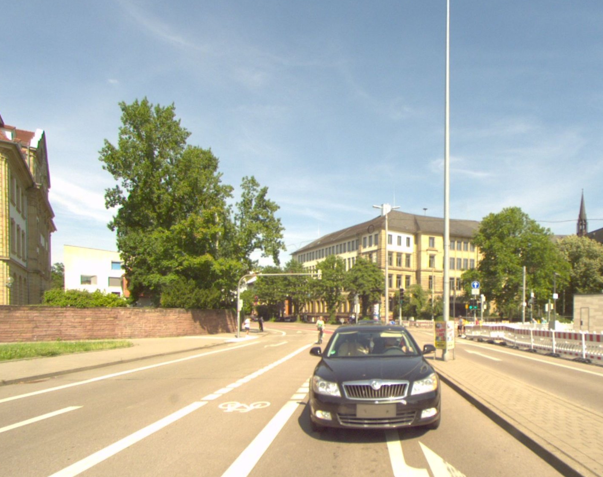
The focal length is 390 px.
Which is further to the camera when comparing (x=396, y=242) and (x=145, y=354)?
(x=396, y=242)

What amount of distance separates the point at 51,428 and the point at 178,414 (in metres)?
1.86

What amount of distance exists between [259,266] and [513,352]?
26.4 meters

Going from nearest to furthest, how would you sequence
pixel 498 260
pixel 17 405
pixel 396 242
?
pixel 17 405, pixel 498 260, pixel 396 242

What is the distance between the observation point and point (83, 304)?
89.5 feet

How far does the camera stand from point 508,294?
60510 mm

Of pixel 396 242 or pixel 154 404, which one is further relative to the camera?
pixel 396 242

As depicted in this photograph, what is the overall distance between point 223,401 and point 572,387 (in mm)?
7950

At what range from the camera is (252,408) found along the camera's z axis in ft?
23.3

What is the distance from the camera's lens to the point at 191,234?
35356 millimetres

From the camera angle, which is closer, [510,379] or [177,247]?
[510,379]

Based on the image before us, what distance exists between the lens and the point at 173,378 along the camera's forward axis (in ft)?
38.4

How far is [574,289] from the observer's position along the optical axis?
62911mm

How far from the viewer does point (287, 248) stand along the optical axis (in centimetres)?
3759

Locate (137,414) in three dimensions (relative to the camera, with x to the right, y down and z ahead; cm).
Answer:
(-294, 320, 710)

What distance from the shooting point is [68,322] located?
26656 millimetres

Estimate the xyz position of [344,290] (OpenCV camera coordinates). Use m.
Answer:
(8.47, 9.52, 71.62)

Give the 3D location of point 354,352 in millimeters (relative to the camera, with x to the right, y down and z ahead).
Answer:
(984, 2033, 6729)

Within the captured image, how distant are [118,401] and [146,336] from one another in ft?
76.3

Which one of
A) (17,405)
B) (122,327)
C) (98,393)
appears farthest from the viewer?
(122,327)

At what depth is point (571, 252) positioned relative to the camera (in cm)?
6382

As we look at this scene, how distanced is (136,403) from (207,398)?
54.5 inches

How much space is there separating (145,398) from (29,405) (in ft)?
7.17
